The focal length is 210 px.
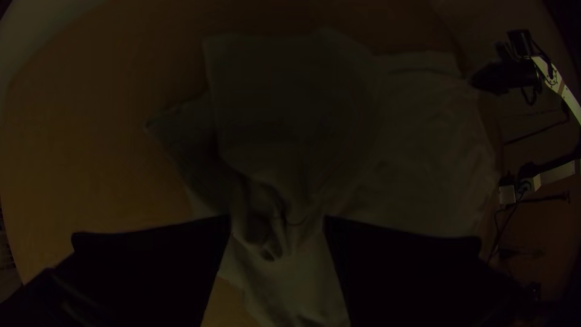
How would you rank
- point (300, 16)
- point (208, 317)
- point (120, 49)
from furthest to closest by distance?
point (300, 16) > point (120, 49) > point (208, 317)

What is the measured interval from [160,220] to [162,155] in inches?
2.15

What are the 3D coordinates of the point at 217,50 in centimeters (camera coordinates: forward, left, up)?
(18.5, 6.1, 11.8)

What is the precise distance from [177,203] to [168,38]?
0.188 m

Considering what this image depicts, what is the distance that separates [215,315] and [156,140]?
0.160 m

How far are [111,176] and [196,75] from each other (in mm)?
125

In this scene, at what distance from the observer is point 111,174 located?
144 mm

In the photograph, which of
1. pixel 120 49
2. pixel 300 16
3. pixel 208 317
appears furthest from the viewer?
pixel 300 16

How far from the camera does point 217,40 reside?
189mm

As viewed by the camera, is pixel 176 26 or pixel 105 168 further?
pixel 176 26

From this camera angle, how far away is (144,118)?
16.3cm

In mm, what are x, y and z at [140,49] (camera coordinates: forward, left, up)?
(175, 159, 134)

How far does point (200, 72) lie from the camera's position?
7.18 inches

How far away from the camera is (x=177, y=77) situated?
7.01 inches

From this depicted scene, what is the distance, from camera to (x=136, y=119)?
160 millimetres

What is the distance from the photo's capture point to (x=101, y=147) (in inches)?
5.73

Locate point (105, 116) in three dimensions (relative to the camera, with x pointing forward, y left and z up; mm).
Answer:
(152, 172, 49)

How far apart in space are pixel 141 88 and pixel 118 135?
0.053m

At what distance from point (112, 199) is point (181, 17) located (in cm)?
22.7

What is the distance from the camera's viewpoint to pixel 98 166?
0.141m

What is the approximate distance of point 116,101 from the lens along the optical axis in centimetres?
15.8

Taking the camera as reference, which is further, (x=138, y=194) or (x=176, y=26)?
(x=176, y=26)

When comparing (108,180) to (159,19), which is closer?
(108,180)
